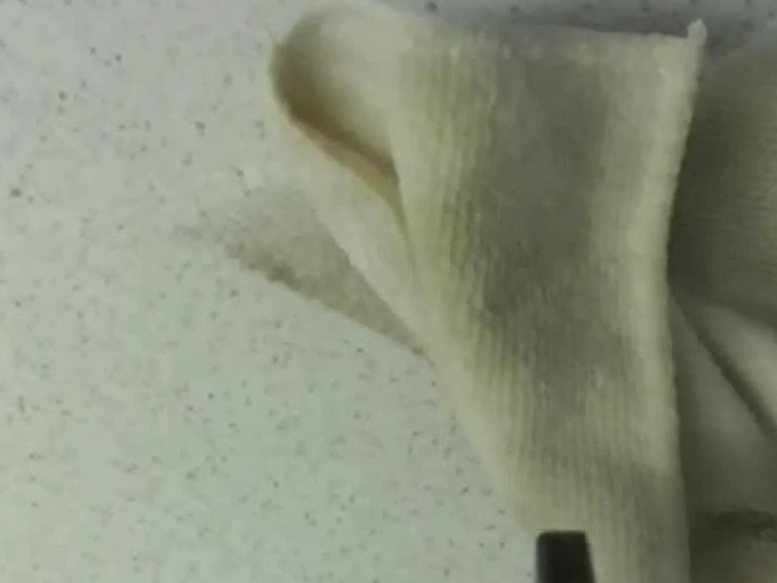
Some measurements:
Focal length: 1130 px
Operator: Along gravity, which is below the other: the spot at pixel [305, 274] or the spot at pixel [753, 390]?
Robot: Of the spot at pixel [305, 274] and the spot at pixel [753, 390], the spot at pixel [305, 274] is lower.
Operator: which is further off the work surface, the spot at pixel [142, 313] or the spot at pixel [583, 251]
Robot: Of the spot at pixel [142, 313] and the spot at pixel [583, 251], the spot at pixel [583, 251] is higher.
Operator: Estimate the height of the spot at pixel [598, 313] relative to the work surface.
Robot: Relative to the work surface, the height of the spot at pixel [598, 313] is 4.0 cm.
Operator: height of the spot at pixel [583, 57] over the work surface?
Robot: The spot at pixel [583, 57] is 2.4 cm above the work surface.
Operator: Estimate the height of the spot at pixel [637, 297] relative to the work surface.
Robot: The spot at pixel [637, 297] is 3.8 cm above the work surface.
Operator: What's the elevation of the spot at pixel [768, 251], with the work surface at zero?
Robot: Measured up from the work surface, the spot at pixel [768, 251] is at 1.9 cm.
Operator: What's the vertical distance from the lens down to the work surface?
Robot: The camera is 23.5 cm above the work surface.
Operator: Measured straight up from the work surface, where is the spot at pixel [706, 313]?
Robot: The spot at pixel [706, 313] is 2.5 cm above the work surface.
